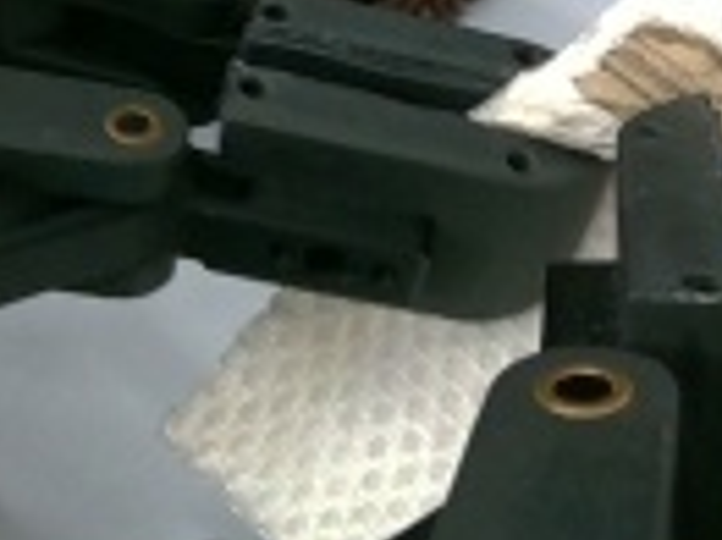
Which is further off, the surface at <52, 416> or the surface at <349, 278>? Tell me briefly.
The surface at <52, 416>, I'd say.

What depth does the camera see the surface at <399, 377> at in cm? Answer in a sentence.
I'd say 13.1 centimetres.

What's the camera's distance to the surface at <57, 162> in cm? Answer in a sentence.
The surface at <57, 162> sits about 11.1 centimetres away.

